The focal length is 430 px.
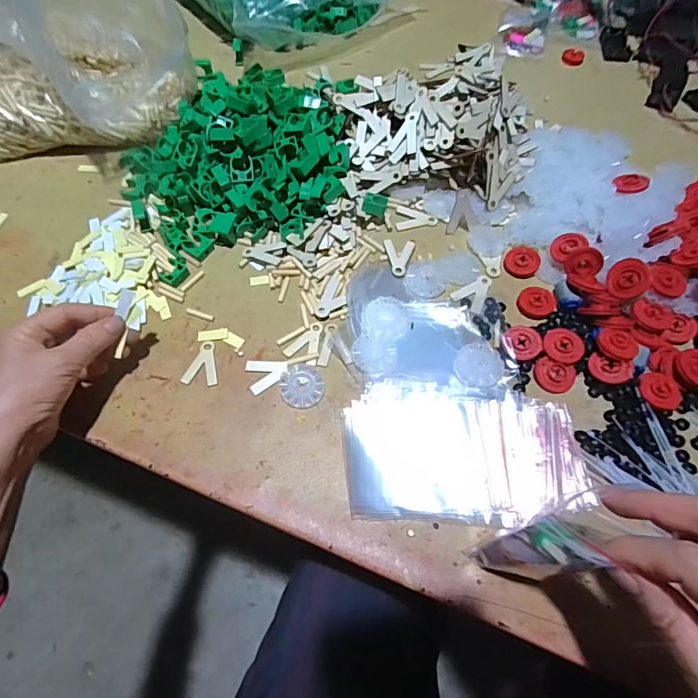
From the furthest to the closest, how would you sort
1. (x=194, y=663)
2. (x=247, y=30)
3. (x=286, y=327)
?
(x=194, y=663) → (x=247, y=30) → (x=286, y=327)

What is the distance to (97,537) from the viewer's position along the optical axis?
0.94 meters

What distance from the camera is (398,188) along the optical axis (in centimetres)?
47.7

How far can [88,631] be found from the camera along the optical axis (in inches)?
33.97

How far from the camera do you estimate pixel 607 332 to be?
1.257 feet

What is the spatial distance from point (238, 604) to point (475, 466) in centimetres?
81.1

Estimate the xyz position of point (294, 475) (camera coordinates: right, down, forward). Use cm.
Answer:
(-4.4, 10.0, 33.9)

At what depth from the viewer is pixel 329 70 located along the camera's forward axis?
584 mm

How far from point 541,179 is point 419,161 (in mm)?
127

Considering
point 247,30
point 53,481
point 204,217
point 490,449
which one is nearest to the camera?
point 490,449

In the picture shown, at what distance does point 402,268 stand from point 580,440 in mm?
216

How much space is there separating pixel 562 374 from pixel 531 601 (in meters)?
0.18

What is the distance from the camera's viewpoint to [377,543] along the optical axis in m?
0.32

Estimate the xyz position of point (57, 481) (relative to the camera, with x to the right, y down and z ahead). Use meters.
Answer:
(-0.693, 0.313, 0.989)

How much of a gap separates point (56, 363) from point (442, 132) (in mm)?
422

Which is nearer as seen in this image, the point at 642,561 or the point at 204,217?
the point at 642,561

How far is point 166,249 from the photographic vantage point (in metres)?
0.43

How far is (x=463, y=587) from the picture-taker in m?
0.31

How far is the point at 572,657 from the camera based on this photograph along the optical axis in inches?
11.36

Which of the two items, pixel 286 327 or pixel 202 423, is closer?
pixel 202 423

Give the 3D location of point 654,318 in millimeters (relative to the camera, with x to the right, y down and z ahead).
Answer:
(265, -27, 395)

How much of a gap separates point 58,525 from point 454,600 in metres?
0.98
